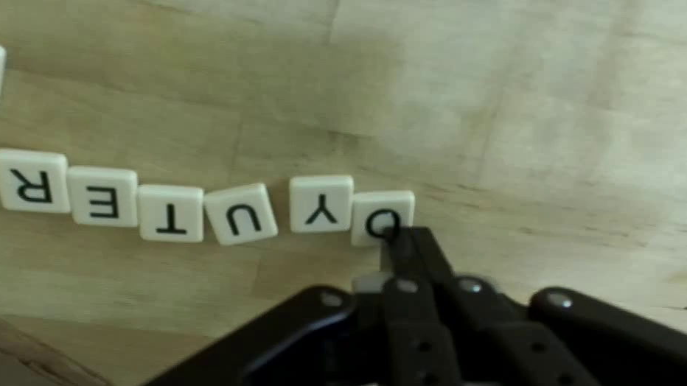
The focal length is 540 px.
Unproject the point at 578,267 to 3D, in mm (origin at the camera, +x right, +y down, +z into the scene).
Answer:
(82, 26, 195)

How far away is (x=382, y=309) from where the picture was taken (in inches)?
4.79

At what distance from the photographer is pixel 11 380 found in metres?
0.193

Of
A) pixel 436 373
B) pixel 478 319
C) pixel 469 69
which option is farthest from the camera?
pixel 469 69

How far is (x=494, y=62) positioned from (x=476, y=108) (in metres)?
0.013

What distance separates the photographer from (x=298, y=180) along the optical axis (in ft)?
0.517

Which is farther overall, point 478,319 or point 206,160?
point 206,160

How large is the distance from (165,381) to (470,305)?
0.066 meters

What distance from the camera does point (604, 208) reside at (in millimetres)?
180

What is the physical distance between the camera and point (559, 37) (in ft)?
0.469

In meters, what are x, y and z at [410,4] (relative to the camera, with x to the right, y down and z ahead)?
(0.016, -0.045, 0.133)

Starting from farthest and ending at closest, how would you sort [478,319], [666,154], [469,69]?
[666,154] → [469,69] → [478,319]

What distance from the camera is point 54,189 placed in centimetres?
14.6

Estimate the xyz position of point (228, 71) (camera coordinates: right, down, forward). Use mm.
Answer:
(-29, -31, 137)

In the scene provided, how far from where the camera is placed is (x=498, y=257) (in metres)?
0.188

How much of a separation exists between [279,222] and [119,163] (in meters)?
0.050

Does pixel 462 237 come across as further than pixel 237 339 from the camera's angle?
Yes

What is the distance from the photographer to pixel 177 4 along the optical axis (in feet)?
0.413

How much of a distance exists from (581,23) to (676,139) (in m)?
0.053

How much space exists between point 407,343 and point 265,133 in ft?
0.245

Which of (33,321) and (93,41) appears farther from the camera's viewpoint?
(33,321)

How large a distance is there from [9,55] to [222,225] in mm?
71

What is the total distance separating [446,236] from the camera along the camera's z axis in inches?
7.06
